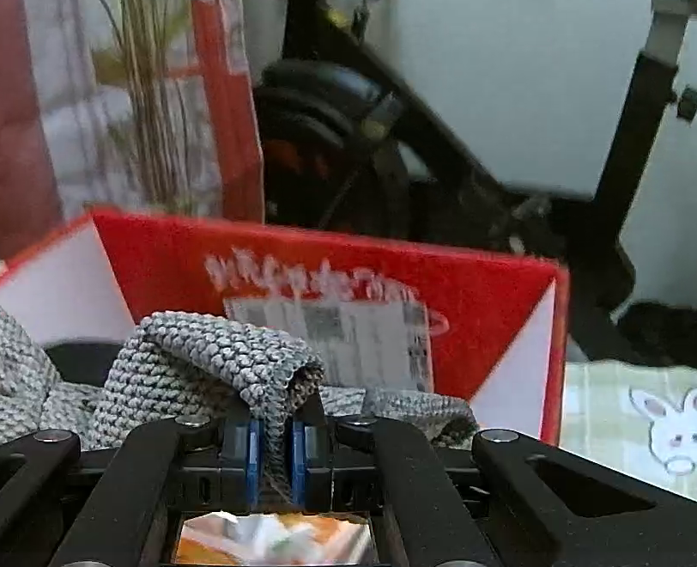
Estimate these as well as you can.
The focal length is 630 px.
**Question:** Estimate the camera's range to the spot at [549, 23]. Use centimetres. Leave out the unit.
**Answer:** 108.8

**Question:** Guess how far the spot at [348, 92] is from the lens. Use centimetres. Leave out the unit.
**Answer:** 103.9

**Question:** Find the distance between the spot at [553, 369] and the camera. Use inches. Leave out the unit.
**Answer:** 10.1

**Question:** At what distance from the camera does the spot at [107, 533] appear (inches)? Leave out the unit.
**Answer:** 2.5

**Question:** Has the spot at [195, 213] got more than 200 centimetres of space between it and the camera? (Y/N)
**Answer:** N

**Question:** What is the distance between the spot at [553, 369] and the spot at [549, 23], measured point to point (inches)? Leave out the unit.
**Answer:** 40.2

